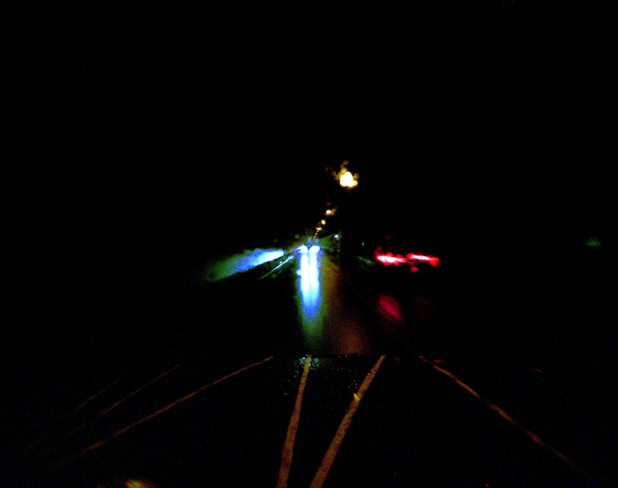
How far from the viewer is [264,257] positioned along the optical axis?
54.2 ft

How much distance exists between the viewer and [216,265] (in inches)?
322

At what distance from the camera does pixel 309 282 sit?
951 cm

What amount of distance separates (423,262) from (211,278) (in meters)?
6.96

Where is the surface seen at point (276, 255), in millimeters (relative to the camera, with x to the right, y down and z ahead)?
(-3451, 944, 22433)

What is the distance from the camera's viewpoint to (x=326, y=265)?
16984 mm

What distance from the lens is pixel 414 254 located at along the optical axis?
20.9 ft

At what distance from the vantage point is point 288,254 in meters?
31.8

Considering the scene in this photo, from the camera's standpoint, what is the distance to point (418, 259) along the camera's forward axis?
616 cm

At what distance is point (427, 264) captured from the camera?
6.10 metres

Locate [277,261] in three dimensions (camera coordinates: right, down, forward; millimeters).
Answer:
(-2802, 1310, 18481)

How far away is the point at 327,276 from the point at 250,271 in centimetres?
440

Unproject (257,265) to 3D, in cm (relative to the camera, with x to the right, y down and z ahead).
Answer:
(-342, 124, 1404)

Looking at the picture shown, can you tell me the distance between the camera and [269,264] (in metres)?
16.7

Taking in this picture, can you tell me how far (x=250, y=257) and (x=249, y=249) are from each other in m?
0.49
